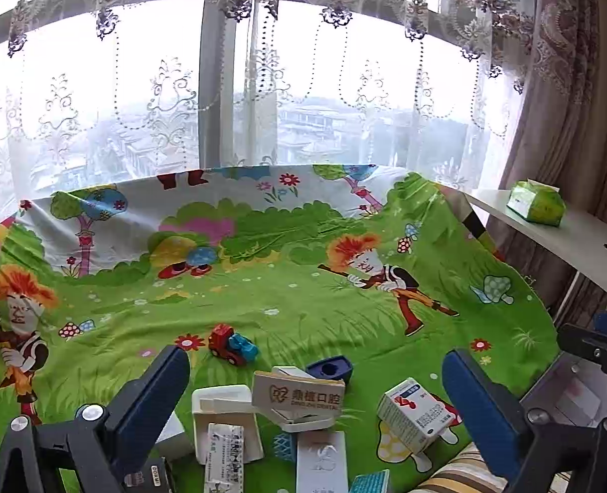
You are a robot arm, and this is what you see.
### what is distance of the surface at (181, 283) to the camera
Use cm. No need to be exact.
48

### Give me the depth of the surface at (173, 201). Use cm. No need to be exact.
57

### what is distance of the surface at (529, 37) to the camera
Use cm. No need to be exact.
66

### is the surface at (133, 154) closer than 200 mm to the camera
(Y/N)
N

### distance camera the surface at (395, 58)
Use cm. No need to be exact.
64

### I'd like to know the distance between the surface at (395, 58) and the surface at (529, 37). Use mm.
613

